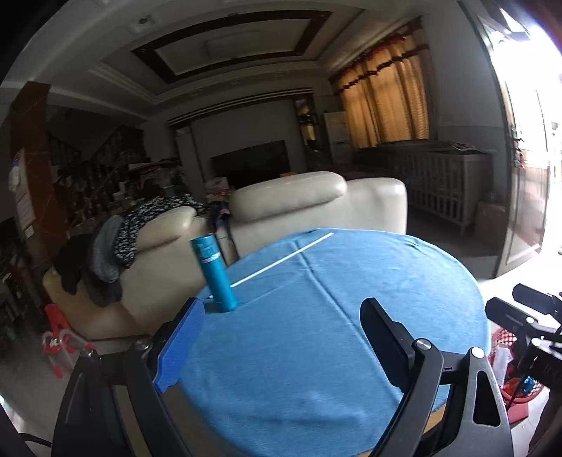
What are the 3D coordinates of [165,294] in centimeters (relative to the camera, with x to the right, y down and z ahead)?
(-57.1, 26.3, 93.7)

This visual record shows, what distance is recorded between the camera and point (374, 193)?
36.40 inches

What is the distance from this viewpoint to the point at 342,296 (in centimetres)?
52.9

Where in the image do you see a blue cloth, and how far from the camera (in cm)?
(334, 316), 47.2 cm

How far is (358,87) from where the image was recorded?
10.071 ft

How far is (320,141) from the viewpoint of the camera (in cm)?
439.2

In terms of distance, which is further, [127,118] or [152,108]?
[152,108]

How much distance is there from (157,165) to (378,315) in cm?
368.6

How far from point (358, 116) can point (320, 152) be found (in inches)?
48.57

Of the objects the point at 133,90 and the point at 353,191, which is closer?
the point at 353,191

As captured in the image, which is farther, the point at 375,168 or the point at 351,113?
the point at 351,113

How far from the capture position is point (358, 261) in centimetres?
66.4

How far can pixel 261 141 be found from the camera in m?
4.240

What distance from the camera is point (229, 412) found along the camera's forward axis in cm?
28.5

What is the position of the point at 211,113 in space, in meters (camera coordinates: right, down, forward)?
(-1.446, -2.667, 3.757)

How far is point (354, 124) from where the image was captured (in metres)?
3.760

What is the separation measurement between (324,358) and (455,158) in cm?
202.1

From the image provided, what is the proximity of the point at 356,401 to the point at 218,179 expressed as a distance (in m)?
4.043
